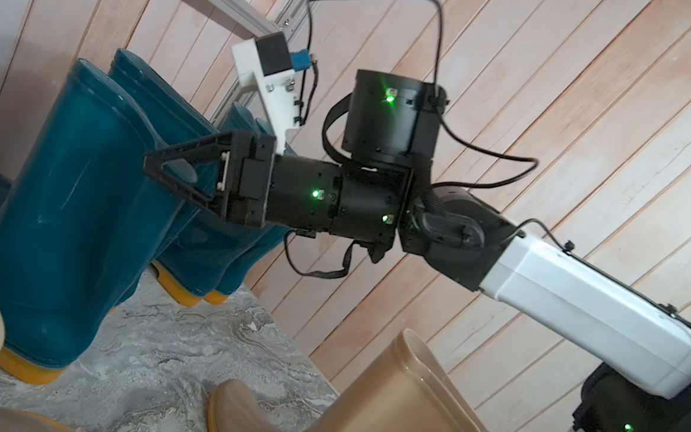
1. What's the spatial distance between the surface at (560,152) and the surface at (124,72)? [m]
Approx. 0.654 m.
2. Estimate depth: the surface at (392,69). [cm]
Approx. 74.8 cm.
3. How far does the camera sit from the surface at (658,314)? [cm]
Approx. 33.3 cm.
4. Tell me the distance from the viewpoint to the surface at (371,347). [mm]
Approx. 802 mm.
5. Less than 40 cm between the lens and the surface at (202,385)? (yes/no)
No.
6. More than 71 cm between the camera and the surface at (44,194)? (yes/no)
No.
